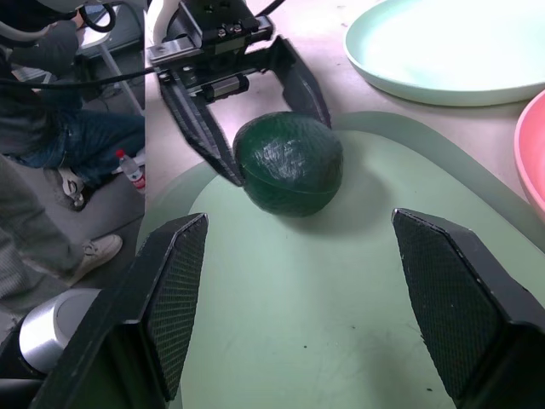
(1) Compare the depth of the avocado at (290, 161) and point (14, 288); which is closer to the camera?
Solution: The avocado at (290, 161), by the look of it.
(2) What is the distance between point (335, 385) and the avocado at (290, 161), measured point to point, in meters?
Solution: Straight line: 0.101 meters.
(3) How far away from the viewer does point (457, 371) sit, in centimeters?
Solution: Looks like 6.8 centimeters.
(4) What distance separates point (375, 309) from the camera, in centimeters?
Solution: 15.2 centimeters from the camera.
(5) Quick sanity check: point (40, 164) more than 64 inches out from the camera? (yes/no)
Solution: No
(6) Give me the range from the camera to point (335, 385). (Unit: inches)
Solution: Somewhere near 5.4 inches.
